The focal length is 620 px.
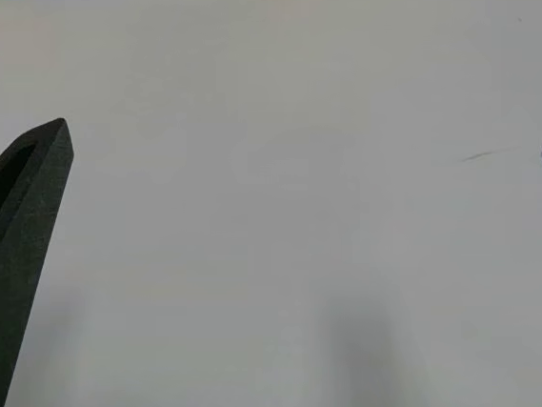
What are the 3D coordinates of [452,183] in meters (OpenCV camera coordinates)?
(0.076, -0.009, 0.262)

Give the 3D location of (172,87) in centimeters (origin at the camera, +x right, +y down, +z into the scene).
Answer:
(-4.8, -5.7, 29.8)

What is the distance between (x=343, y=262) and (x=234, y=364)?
0.06 meters

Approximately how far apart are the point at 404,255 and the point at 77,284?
0.12 m

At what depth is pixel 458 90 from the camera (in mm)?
307

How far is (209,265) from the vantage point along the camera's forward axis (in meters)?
0.23

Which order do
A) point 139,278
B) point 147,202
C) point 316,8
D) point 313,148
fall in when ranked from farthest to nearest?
point 316,8 > point 313,148 > point 147,202 > point 139,278

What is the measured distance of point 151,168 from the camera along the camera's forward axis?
25.8 centimetres

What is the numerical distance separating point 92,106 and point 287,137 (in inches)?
3.62

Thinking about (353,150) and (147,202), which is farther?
(353,150)

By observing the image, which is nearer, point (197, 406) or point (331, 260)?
point (197, 406)

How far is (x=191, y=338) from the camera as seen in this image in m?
0.21

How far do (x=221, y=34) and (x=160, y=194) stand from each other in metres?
0.12

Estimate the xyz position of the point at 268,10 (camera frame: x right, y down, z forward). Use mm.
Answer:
(-2, -112, 353)

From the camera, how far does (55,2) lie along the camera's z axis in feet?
1.13

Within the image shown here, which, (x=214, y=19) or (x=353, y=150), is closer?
(x=353, y=150)

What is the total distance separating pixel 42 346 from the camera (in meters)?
0.20

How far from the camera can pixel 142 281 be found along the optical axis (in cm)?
22.0

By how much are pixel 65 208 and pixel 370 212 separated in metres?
0.12

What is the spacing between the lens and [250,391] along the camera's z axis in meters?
0.19

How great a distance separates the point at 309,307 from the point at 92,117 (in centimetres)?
13.6

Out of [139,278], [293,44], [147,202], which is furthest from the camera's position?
[293,44]

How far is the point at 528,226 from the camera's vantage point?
0.815 ft
